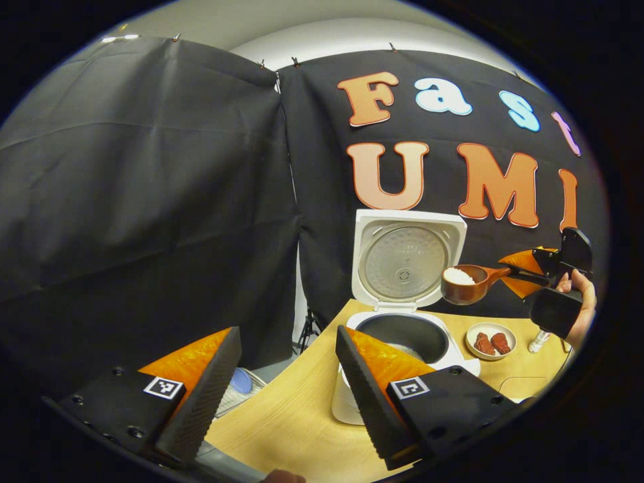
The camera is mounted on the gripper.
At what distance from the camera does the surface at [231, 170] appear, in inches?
The camera is separated from the surface at [231, 170] by 26.2 in.

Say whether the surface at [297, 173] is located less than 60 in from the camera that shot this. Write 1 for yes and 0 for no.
1

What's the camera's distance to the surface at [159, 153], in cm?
The camera is separated from the surface at [159, 153] by 42.7 cm.

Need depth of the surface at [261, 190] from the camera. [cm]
The surface at [261, 190] is at a depth of 83.2 cm.

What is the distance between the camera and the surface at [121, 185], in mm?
The depth of the surface at [121, 185] is 345 mm.

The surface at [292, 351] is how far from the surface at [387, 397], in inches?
The surface at [292, 351] lies at a distance from the surface at [387, 397] of about 58.3 in.

